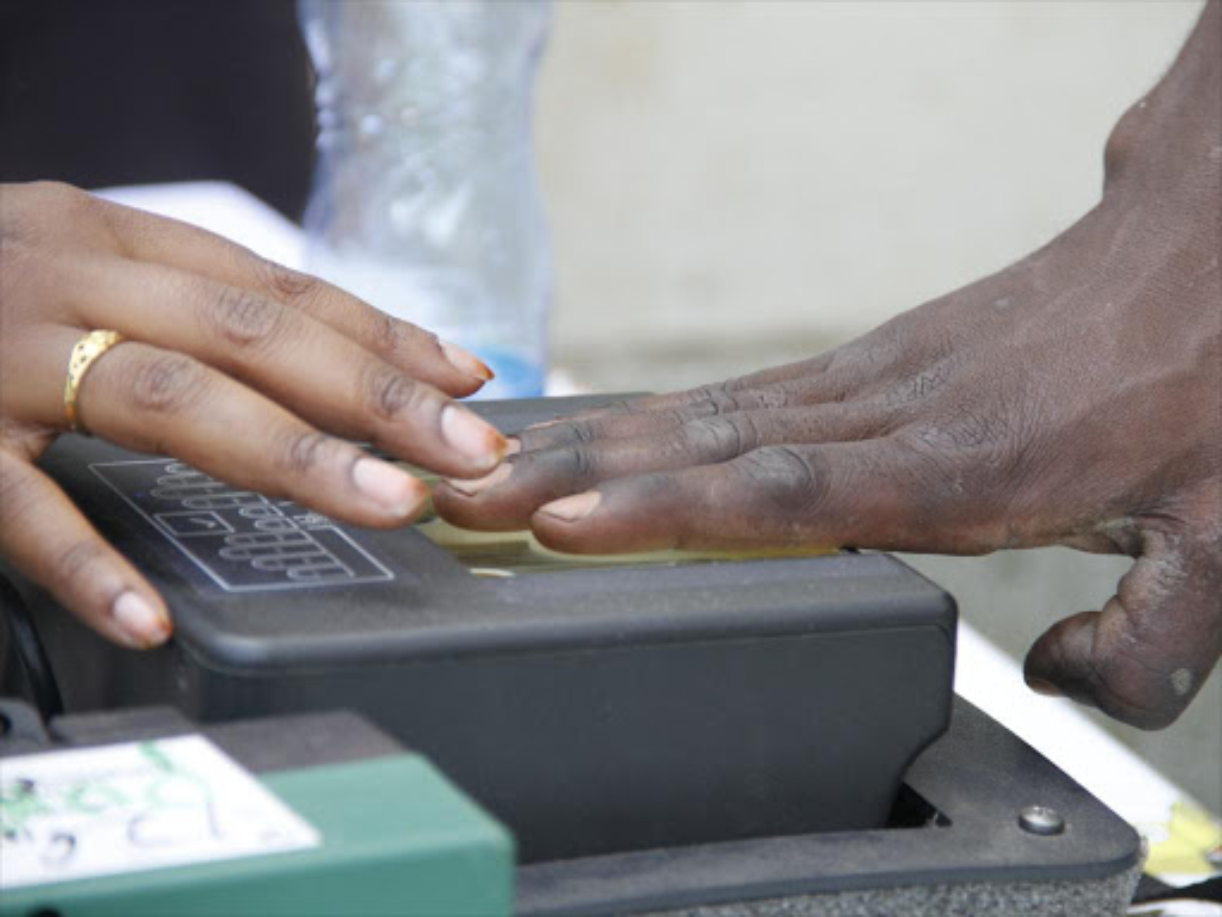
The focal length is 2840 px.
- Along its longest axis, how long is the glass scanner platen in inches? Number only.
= 3.0
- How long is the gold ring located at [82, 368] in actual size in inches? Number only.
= 0.7
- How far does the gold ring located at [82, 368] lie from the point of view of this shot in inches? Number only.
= 20.3
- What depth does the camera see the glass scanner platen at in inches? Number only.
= 20.5
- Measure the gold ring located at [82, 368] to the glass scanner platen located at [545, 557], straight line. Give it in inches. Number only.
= 3.6
